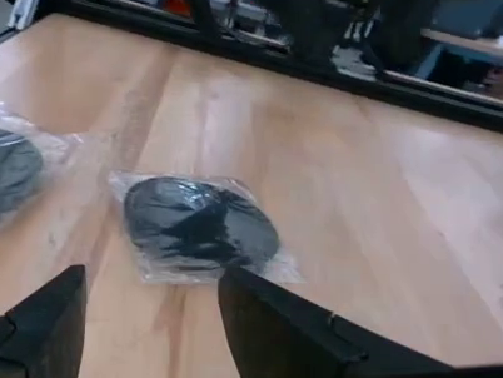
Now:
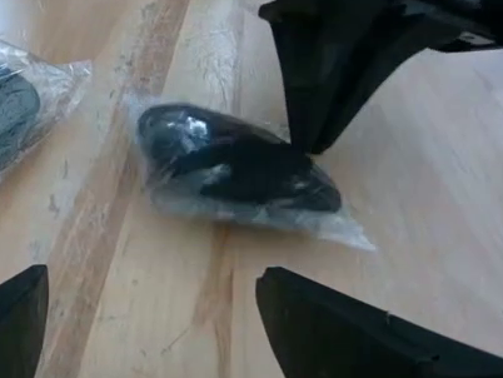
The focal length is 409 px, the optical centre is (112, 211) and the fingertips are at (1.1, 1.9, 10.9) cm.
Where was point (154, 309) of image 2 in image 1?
[125, 317]
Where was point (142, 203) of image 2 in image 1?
[119, 241]
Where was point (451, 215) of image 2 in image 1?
[359, 264]
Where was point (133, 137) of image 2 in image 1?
[115, 193]
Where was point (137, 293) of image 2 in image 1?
[113, 304]
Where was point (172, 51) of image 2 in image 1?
[148, 128]
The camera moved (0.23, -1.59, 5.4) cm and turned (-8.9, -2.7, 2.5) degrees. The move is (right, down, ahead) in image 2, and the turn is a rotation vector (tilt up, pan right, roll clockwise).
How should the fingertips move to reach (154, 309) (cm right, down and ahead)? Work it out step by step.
Match in image 1: (125, 317)
Lens distortion: small
With the camera's turn undone = (125, 317) rotated by (8.9, 2.7, -2.5) degrees = (147, 250)
Disparity in y = 250 − 309 = -59 px
Pixels from centre = 250 − 211 = 39 px
Depth = (focal length × move down − pixels from centre × move ahead) ÷ disparity = (409 × (-1.59) − 39 × 5.4) ÷ (-59) = (-650.31 − 210.6) ÷ (-59) = -860.91 ÷ (-59) = 14.6 cm
Right of the camera = (x − centre x) × depth ÷ focal length = (154 − 112) × 14.6 ÷ 409 = 1.5 cm
Down from the camera = (y − centre y) × depth ÷ focal length = (309 − 211) × 14.6 ÷ 409 = 3.5 cm
From the fingertips = (right, down, depth) − fingertips = (1.5, 3.5, 14.6) − (1.1, 1.9, 10.9) = (0.4, 1.6, 3.7) cm
Between the fingers? no
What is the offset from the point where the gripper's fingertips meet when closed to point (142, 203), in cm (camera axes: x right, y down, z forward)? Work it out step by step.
Match in image 1: (119, 241)
Lens distortion: small
With the camera's turn undone = (119, 241) rotated by (8.9, 2.7, -2.5) degrees = (138, 177)
Disparity in y = 177 − 203 = -26 px
Pixels from centre = 177 − 211 = -34 px
Depth = (focal length × move down − pixels from centre × move ahead) ÷ disparity = (409 × (-1.59) − (-34) × 5.4) ÷ (-26) = (-650.31 − (-183.6)) ÷ (-26) = -466.71 ÷ (-26) = 18.0 cm
Right of the camera = (x − centre x) × depth ÷ focal length = (142 − 112) × 18.0 ÷ 409 = 1.3 cm
Down from the camera = (y − centre y) × depth ÷ focal length = (203 − 211) × 18.0 ÷ 409 = -0.4 cm
From the fingertips = (right, down, depth) − fingertips = (1.3, -0.4, 18.0) − (1.1, 1.9, 10.9) = (0.2, -2.3, 7.1) cm
Between the fingers? no
